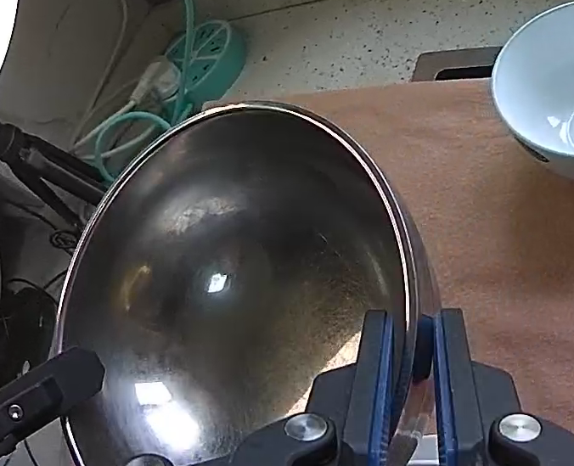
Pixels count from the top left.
<question>how far between the point at (563, 8) and the point at (294, 2)
Give it in cm.</question>
<answer>approximately 34.9 centimeters</answer>
<question>How far back from the lens is the point at (240, 410)? Give it in cm.</question>
<answer>approximately 17.4 centimeters</answer>
<question>Quick one: depth of the point at (521, 425)? Give it in cm.</question>
<answer>approximately 7.4 centimeters</answer>
<question>Can you measure the point at (240, 410) to the point at (521, 425)? Give it in cm.</question>
<answer>approximately 11.7 centimeters</answer>
<question>I want the one farther from the camera, the point at (563, 8) or the point at (39, 130).</question>
<answer>the point at (39, 130)</answer>
<question>Is the separation between the point at (549, 442) and the camera under 3 centimeters?</question>
<answer>nope</answer>
<question>quick q: the point at (294, 2) farther from cam than the point at (511, 332)?</question>
<answer>yep</answer>
